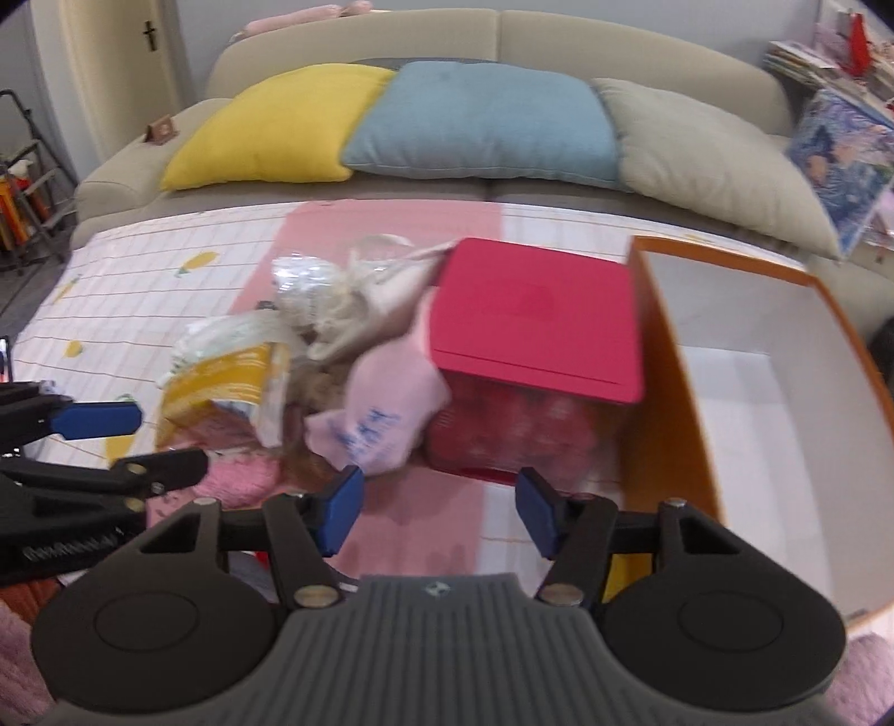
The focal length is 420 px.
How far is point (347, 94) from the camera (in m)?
0.62
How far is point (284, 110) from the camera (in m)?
0.59
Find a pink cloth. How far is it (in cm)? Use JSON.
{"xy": [386, 402], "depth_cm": 20.3}
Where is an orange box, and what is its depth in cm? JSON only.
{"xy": [660, 357], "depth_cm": 22.7}
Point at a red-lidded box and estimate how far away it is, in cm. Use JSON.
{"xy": [531, 318], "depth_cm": 22.5}
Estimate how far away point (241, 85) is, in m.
1.02
